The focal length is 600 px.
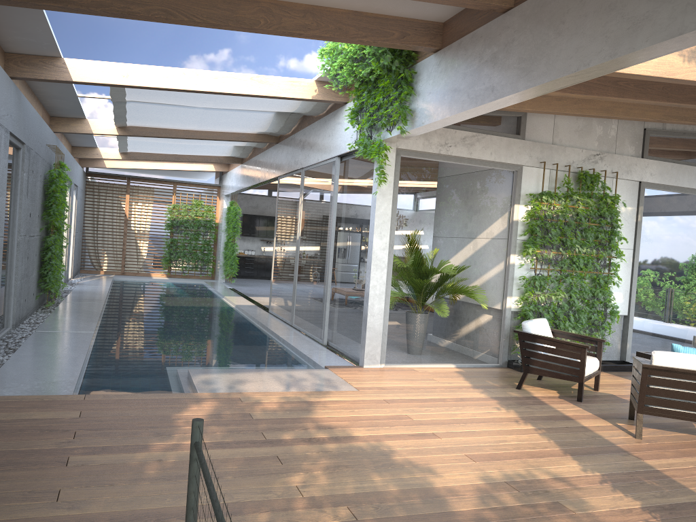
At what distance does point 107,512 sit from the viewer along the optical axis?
3074mm

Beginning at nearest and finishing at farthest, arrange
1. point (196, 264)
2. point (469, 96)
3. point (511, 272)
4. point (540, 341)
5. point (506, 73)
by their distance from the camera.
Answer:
point (506, 73) → point (469, 96) → point (540, 341) → point (511, 272) → point (196, 264)

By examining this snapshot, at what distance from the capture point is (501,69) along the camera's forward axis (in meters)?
4.82

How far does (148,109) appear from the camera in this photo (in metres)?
9.94

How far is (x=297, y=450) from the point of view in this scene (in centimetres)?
418

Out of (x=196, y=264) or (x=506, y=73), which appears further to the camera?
(x=196, y=264)

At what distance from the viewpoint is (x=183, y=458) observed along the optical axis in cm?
389

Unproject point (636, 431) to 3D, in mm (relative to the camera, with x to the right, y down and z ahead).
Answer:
(2443, 1447, 5103)

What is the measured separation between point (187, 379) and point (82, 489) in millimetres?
3034

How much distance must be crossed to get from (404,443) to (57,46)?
5.65 meters

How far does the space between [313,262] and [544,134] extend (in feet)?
12.7

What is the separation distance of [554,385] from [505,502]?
3754 mm

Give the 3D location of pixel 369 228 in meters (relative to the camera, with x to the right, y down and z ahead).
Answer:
(0.27, -0.40, 7.56)

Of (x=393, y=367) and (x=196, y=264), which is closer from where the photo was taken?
(x=393, y=367)

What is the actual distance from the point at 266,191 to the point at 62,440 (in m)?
18.5

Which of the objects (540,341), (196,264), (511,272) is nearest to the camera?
(540,341)

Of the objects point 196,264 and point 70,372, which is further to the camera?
point 196,264

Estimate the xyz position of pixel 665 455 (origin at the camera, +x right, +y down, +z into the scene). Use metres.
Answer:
(2.48, 1.51, 4.71)

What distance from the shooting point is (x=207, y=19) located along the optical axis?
5107 millimetres

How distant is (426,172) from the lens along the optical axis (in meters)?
7.42

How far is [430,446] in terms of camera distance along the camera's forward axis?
448 centimetres

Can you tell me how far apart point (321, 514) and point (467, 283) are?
489cm

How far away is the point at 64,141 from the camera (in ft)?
43.6
